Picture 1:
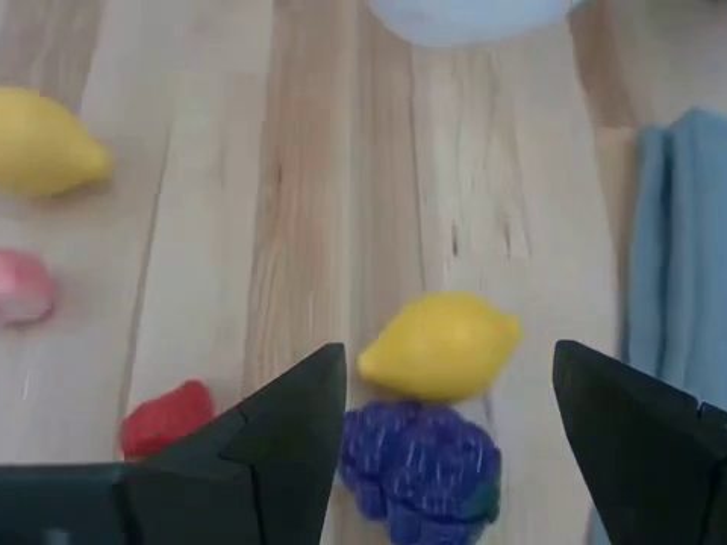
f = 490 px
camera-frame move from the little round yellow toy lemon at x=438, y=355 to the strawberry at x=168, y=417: 94 millimeters left, 20 millimeters down and 8 millimeters back
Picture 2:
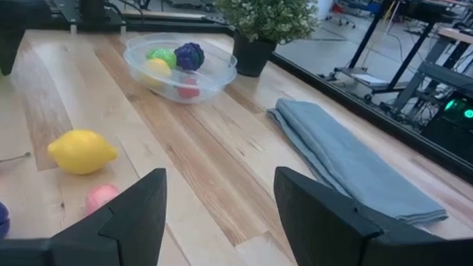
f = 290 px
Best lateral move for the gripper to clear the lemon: right.
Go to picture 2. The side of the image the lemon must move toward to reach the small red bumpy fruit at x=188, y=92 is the right.
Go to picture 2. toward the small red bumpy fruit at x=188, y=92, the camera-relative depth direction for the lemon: farther
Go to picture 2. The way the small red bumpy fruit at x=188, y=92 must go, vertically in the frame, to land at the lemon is down.
